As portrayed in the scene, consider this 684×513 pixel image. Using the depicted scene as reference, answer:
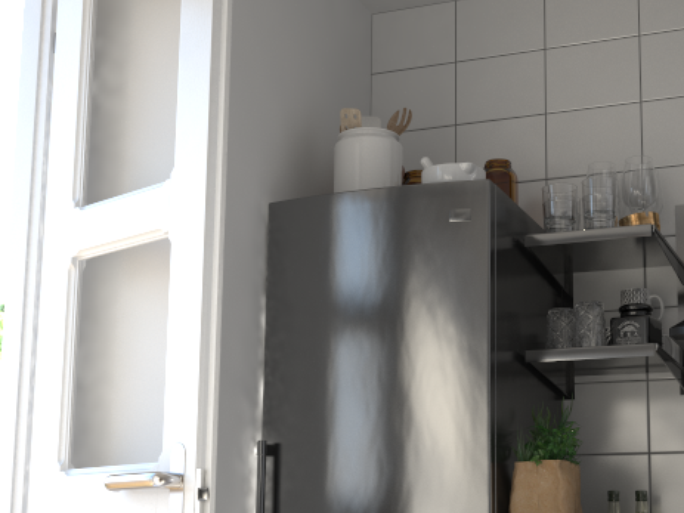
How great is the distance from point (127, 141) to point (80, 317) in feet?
1.35

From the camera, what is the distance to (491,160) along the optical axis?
3499 mm

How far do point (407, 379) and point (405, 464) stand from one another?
0.19m

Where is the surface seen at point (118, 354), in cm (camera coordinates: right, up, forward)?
(-49, -21, 287)

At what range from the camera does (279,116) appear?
11.1 feet

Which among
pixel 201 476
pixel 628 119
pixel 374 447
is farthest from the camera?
pixel 628 119

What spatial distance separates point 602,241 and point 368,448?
802 mm

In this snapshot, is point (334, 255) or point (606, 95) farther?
point (606, 95)

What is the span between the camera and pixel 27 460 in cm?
284

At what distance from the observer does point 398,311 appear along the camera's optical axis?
3013mm

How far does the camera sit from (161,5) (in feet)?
9.95

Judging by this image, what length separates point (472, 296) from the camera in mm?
2966

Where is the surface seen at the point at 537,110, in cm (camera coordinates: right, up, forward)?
(55, 41, 373)

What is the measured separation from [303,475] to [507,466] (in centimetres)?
47

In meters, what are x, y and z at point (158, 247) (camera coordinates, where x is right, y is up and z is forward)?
(-0.40, 0.02, 2.89)

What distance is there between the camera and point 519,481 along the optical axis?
2914 millimetres

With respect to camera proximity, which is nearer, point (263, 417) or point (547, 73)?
point (263, 417)

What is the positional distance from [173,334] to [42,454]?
0.48 m

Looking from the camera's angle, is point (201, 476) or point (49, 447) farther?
point (49, 447)

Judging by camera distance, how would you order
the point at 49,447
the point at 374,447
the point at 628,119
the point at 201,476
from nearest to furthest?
1. the point at 201,476
2. the point at 49,447
3. the point at 374,447
4. the point at 628,119

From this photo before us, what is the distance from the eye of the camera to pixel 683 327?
3.04 metres

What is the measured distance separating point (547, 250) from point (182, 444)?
1.26m

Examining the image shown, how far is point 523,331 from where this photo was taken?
3.18 meters
